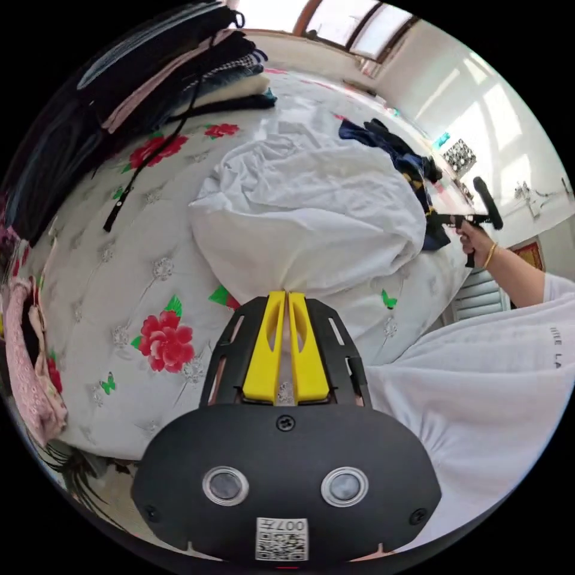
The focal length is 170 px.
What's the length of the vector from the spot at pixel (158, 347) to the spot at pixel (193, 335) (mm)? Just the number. 74
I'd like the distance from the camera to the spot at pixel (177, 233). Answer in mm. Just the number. 280
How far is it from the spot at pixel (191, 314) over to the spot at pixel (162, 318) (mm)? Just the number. 59
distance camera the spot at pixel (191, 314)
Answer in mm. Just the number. 261
